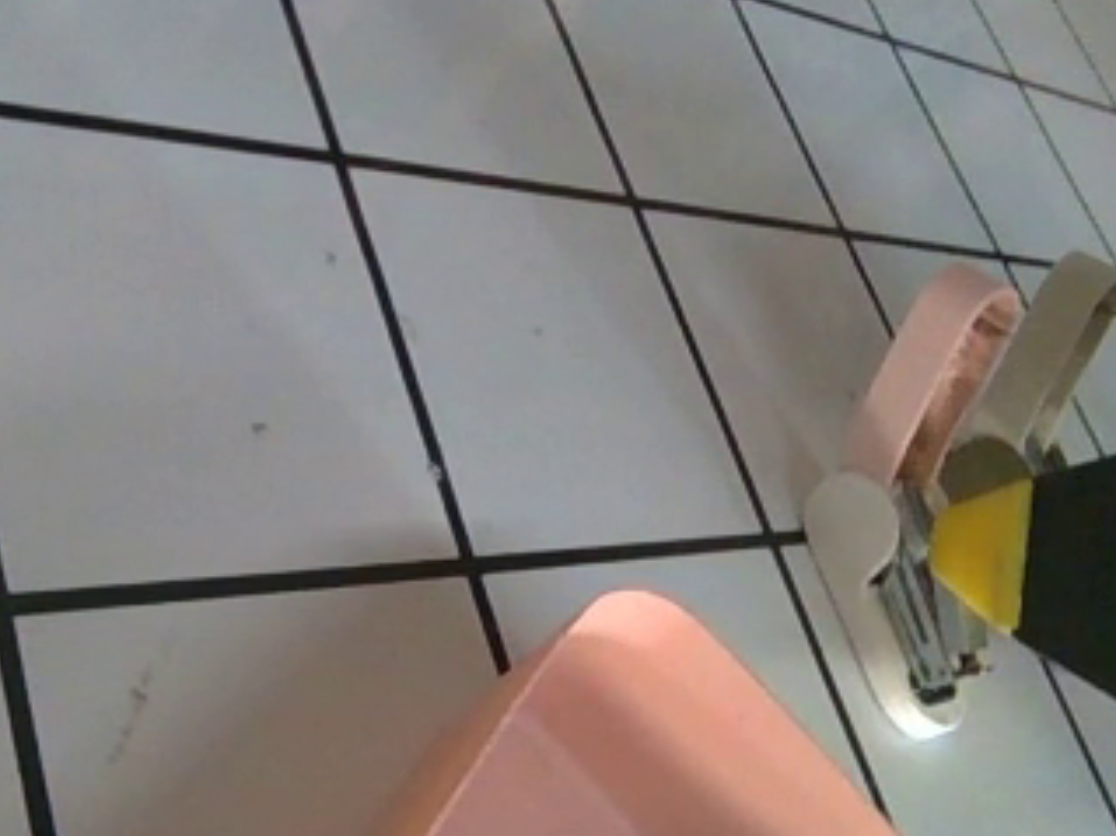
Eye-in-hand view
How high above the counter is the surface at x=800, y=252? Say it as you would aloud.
Zero inches.
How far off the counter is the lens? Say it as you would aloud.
Eight inches.
